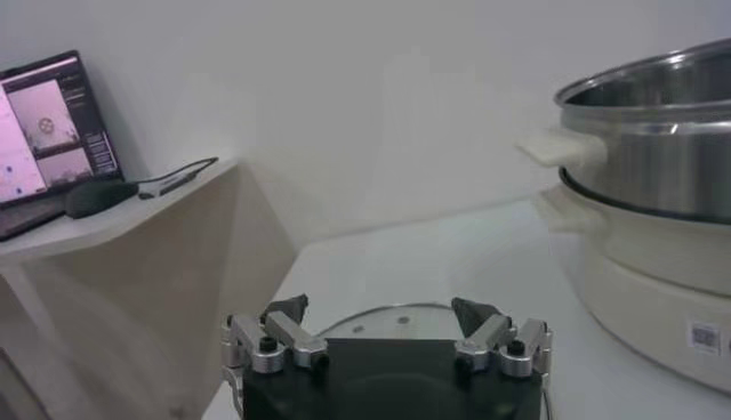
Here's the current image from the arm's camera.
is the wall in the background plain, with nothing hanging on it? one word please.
yes
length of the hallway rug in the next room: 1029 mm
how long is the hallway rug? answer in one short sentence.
the hallway rug is 1029 mm long.
How far into the scene is the laptop at (45, 137), counting from the camera?
767 mm.
Tell me if the spot at (138, 196) is farther away than the spot at (106, 248). Write 1 for yes and 0 for no.
0
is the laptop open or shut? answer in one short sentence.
the laptop is open.
Estimate how far the spot at (583, 167) lies from the laptop at (45, 137) in the physical scene.
966 mm.
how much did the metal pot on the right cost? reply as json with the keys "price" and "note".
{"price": null, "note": "can't tell the price from the photo"}
